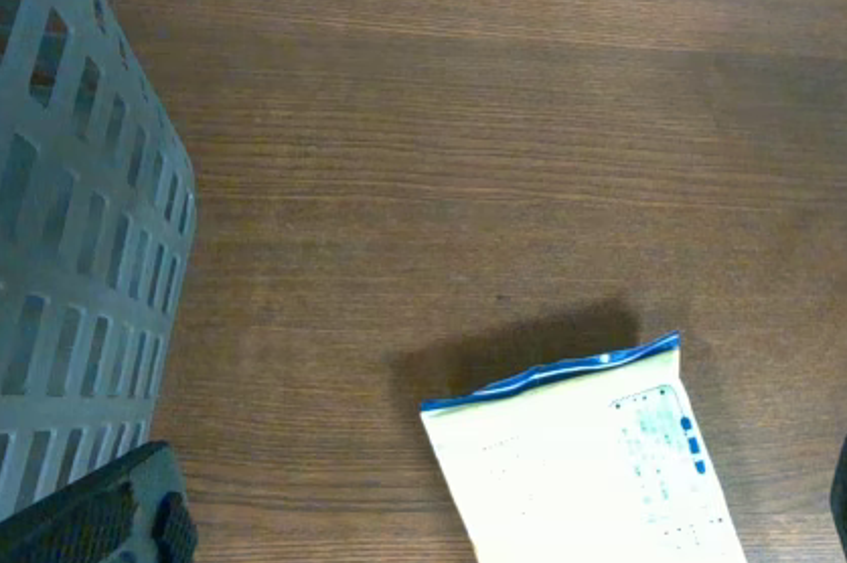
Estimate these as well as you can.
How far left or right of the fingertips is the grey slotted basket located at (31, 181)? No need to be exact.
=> From here, 0.14 meters to the left.
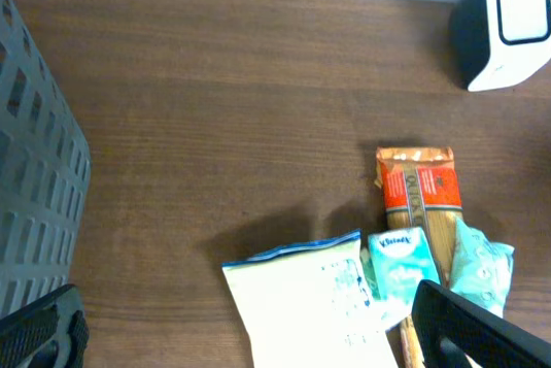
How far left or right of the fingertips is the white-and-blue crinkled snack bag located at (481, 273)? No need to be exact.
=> From here, 0.22 meters to the right.
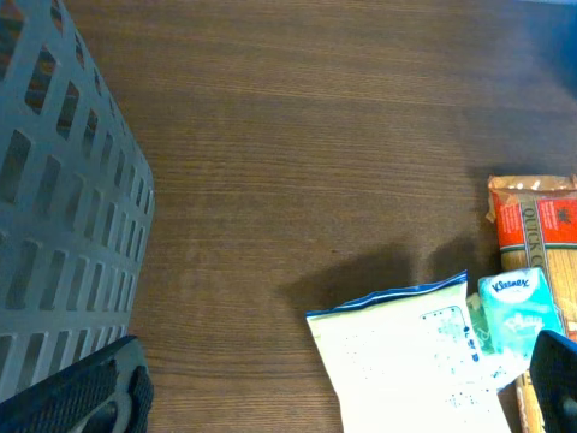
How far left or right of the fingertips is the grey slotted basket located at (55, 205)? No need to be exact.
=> From here, 0.14 meters to the left.
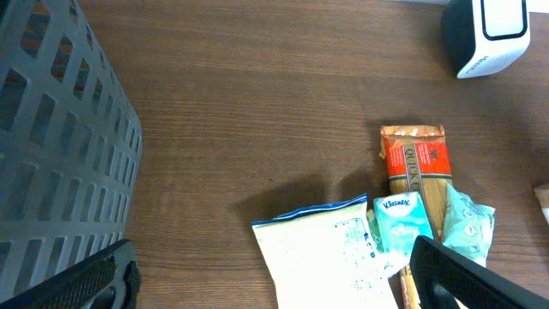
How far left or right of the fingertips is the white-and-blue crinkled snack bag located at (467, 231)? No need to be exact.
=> From here, 0.22 meters to the right.
